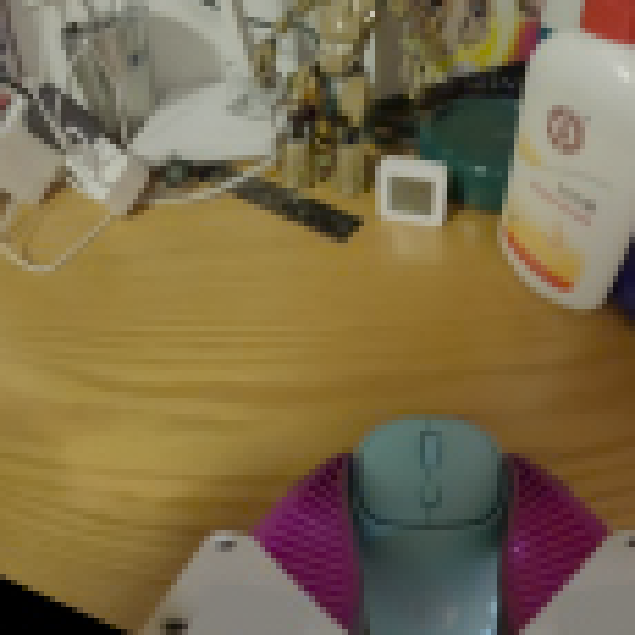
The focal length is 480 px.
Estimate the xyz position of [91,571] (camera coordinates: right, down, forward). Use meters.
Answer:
(-0.117, 0.123, 0.188)

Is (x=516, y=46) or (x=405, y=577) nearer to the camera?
(x=405, y=577)

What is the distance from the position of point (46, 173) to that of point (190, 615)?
0.426 m

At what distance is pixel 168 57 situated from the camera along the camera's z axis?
42.9cm

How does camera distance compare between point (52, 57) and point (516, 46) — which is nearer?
point (516, 46)

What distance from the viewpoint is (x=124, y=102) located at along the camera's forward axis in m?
0.385

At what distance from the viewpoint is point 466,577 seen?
0.118m

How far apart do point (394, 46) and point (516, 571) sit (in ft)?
1.267

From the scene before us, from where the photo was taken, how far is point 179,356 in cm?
26.5

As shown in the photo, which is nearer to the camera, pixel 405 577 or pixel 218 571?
pixel 218 571

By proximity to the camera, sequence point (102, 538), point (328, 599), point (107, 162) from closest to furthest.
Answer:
point (328, 599)
point (102, 538)
point (107, 162)

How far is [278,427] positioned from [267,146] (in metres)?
0.233

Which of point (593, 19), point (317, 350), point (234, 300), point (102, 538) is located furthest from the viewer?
point (234, 300)

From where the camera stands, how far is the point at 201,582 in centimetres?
8.8

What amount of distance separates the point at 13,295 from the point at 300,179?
0.799 ft

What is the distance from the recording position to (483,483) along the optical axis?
12.3 centimetres

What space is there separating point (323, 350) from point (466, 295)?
0.287 feet

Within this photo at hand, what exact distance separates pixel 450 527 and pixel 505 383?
0.424 feet

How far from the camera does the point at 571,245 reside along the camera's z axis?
0.214 meters

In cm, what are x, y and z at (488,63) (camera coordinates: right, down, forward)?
(14.0, -21.9, 35.6)

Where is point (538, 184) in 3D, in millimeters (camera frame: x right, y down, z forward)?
(108, -66, 215)

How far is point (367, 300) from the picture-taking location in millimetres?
274

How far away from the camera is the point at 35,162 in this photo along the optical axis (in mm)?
370
